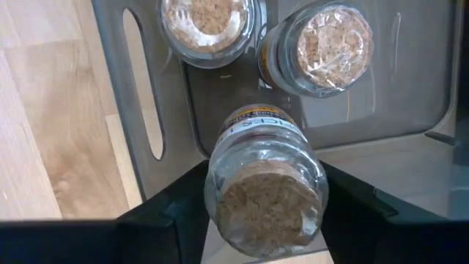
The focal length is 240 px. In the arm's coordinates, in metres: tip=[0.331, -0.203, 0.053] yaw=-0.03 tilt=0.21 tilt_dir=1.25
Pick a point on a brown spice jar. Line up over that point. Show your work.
Brown spice jar: at (265, 182)
Spot straight below the gripper: (257, 172)
Offset right in the image ≈ -0.004 m
Offset up in the image ≈ 0.011 m, after correcting for the viewing angle (in raw pixels, the point is below the landing spot)
Image right, in the arm's axes = (cos(yaw), sin(yaw)) = (cos(-0.03), sin(-0.03)) = (1.000, -0.030)
Image up, in the arm's axes = (-sin(yaw), cos(yaw)) = (0.030, 1.000)
Move = offset right × image right + offset up × image up = -0.004 × (1.000, -0.030) + 0.011 × (0.030, 1.000) = (-0.004, 0.011) m
Target = tip + move = (0.331, -0.203) + (-0.004, 0.011) = (0.327, -0.192) m
Distance to move = √((-0.004)² + 0.011²) = 0.012 m
Lined up to begin with (within 0.02 m)? 0.012 < 0.02, so yes
